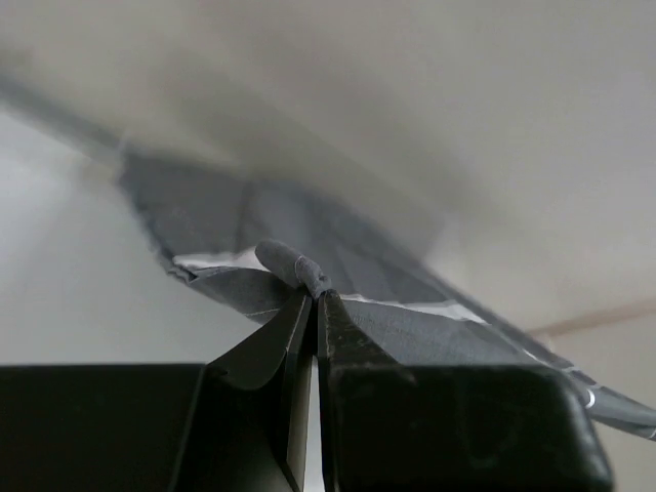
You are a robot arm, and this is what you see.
Is it the point at (543, 263) or the point at (107, 287) that's closer to the camera? Format: JSON
Answer: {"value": "point at (107, 287)"}
Checking: how far is the point at (378, 146) from my camera right now in cm? Format: JSON
Answer: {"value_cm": 48.2}
How far back from the lens is the point at (120, 165) in cm? Format: JSON
Answer: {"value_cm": 47.6}
